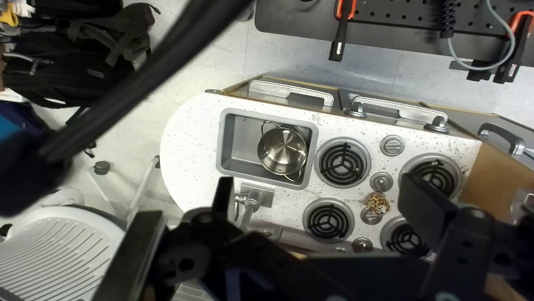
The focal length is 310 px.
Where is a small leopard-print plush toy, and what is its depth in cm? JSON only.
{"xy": [379, 207], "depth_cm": 75.5}
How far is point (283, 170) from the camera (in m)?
0.824
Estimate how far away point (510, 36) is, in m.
0.588
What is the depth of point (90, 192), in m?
1.602
